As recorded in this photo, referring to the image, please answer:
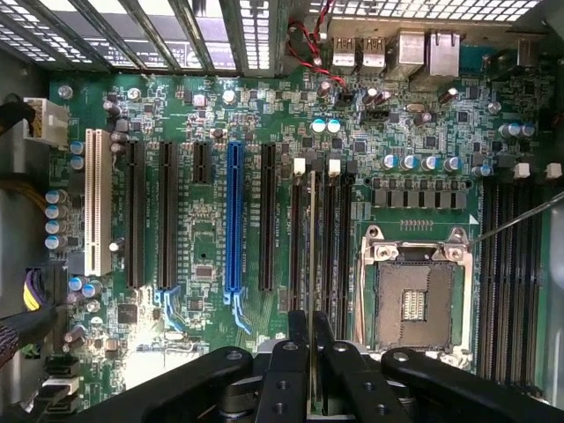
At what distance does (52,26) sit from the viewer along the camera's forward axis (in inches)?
6.28

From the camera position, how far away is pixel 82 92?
8.36 inches

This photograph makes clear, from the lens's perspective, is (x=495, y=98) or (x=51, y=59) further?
(x=495, y=98)

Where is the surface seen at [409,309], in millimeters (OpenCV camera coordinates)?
(83, 61, 223)

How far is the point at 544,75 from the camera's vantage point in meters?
0.224

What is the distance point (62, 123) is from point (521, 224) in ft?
0.949

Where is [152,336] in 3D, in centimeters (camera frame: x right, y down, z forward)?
(-8.2, 7.7, 21.9)

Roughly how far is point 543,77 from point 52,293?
1.097 ft

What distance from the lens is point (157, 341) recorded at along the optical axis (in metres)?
0.219

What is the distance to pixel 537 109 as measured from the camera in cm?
22.5

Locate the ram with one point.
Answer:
[310, 256]

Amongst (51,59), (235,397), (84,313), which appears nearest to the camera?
(235,397)

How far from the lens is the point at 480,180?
224 millimetres

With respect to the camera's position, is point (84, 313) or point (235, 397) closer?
point (235, 397)

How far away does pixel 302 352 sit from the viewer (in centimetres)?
10.5

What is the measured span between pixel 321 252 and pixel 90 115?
0.167 m

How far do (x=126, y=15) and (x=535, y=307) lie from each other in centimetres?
28.5

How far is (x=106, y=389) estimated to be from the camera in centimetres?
21.8

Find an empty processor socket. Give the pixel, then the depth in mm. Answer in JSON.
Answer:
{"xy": [413, 300], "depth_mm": 223}
